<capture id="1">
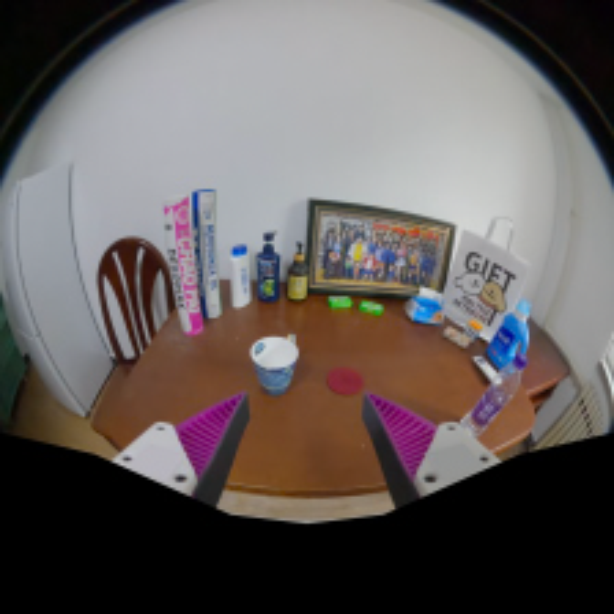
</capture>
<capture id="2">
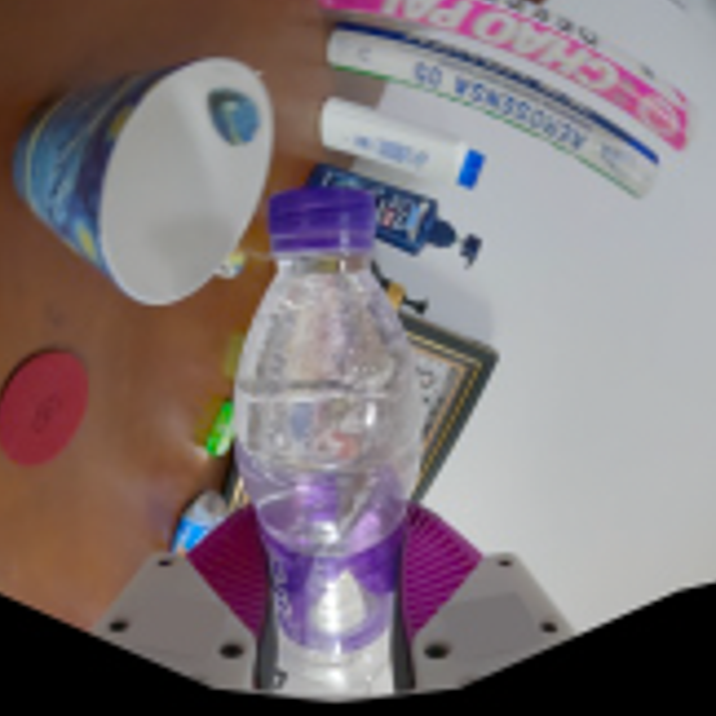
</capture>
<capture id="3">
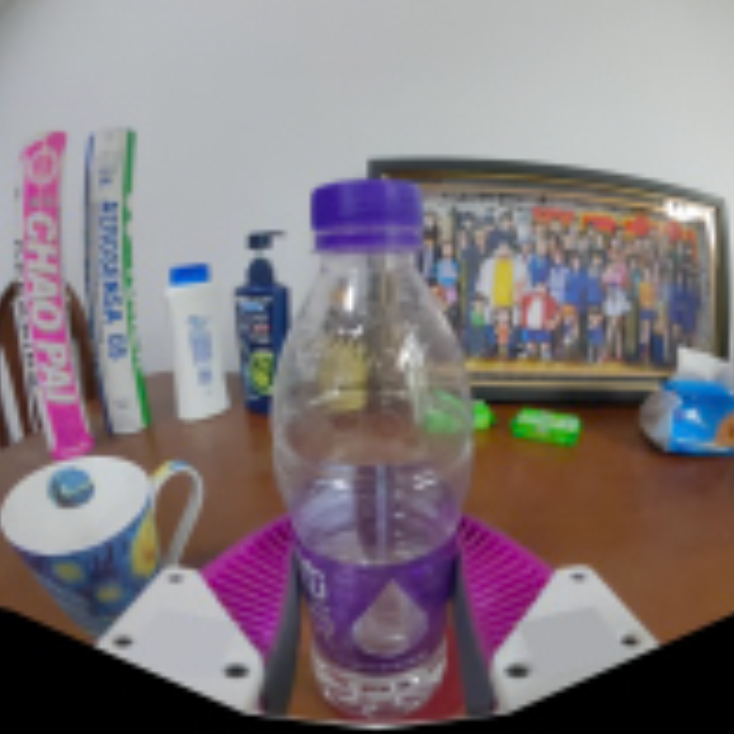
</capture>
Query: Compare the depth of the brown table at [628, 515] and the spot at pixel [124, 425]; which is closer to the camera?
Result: brown table at [628, 515]
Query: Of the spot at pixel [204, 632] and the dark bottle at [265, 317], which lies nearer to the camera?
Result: spot at pixel [204, 632]
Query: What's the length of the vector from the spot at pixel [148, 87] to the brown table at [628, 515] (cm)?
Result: 101.8
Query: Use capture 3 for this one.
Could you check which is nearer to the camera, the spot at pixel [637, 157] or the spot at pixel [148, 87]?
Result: spot at pixel [637, 157]
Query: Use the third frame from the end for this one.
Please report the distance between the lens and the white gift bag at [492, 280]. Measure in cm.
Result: 64.8
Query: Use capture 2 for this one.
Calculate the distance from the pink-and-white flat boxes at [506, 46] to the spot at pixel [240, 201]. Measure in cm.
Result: 28.5
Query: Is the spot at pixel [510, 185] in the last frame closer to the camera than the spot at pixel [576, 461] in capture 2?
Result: Yes.
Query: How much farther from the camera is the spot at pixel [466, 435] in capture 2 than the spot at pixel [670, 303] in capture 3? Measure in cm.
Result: 18.5
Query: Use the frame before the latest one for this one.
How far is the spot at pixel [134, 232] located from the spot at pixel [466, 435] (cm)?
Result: 65.5
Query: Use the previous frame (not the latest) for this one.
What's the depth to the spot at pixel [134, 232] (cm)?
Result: 12.2
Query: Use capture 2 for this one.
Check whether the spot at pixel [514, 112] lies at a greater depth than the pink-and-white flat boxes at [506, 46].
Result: Yes.
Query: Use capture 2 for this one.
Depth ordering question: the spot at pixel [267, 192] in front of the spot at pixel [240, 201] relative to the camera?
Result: No.
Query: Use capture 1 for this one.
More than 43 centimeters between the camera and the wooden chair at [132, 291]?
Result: Yes.
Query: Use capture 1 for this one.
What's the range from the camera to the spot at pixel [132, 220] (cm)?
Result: 76.4
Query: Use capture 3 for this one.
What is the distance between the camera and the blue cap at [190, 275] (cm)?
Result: 47.8
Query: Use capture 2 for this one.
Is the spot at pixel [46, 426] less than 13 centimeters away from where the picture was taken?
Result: No.
